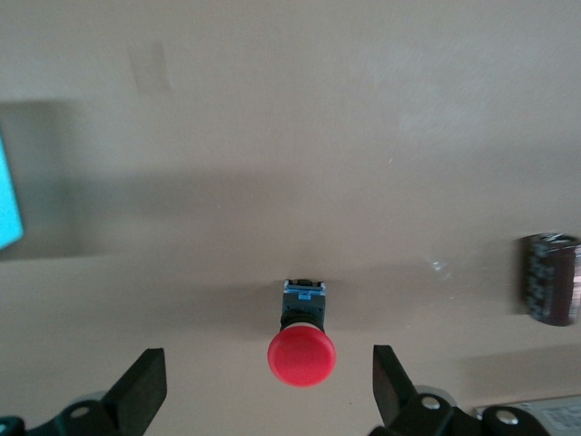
does point 101,402 sit further than 50 mm away from the lens
yes
What distance is point 337,114 from the camera at?
about 237 mm
How far would I have to move to get from point 403,92 to the red button at 301,357 in a straight line?
about 181 mm
